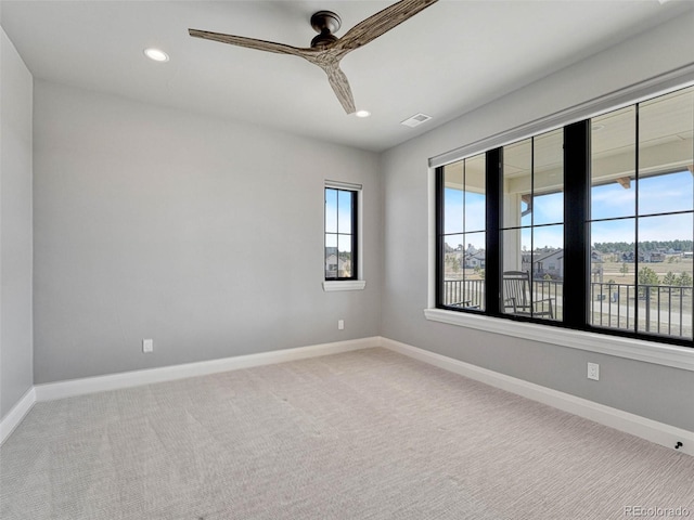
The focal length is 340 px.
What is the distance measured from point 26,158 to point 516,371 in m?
4.35

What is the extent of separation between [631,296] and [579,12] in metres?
1.94

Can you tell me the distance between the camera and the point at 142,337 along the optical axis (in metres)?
3.21

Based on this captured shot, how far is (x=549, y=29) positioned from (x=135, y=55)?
2829mm

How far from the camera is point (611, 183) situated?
2.55 m

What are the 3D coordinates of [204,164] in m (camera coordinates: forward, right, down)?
(3.49, -1.45, -0.98)

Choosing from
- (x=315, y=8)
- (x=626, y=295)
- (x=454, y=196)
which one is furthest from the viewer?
(x=454, y=196)

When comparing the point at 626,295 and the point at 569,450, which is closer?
the point at 569,450

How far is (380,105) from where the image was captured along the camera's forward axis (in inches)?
128

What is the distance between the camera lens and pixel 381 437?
2.26 meters

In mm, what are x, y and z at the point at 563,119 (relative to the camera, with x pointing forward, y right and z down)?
(2641, 1669, -1083)

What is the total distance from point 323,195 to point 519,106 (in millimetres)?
2262

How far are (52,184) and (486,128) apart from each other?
3.84 metres

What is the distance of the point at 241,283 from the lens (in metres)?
3.70

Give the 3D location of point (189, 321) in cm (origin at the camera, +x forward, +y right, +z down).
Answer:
(341, -157, 61)

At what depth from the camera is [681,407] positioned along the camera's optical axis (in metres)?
2.08

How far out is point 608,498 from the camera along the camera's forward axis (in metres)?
1.68

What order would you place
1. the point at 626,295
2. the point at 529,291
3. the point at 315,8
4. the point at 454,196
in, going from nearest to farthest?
the point at 315,8 < the point at 626,295 < the point at 529,291 < the point at 454,196

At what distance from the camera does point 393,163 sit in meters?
4.45

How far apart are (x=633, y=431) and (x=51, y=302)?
4.47m

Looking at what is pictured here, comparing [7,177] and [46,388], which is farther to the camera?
[46,388]

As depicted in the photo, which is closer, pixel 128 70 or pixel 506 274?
pixel 128 70

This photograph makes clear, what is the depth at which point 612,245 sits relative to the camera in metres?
2.54
